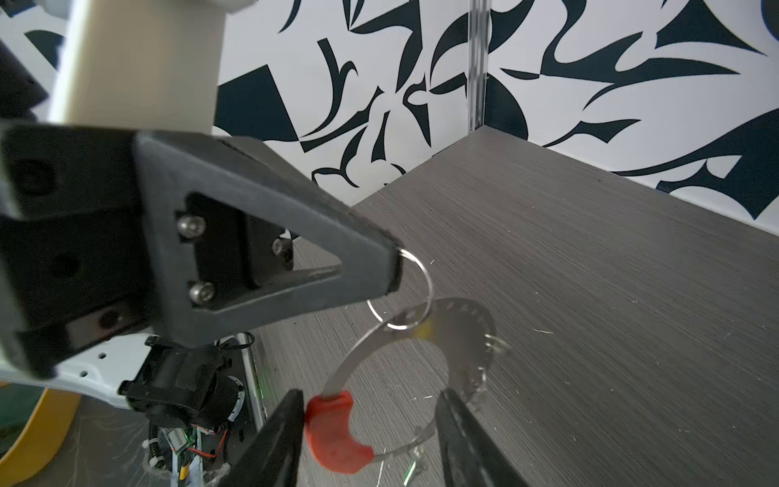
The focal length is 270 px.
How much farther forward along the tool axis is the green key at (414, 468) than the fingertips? 102 mm
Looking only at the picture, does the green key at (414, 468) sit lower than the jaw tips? yes
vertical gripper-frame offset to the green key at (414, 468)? down 249 mm
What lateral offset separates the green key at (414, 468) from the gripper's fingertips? right 49 mm
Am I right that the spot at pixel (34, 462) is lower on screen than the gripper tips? yes
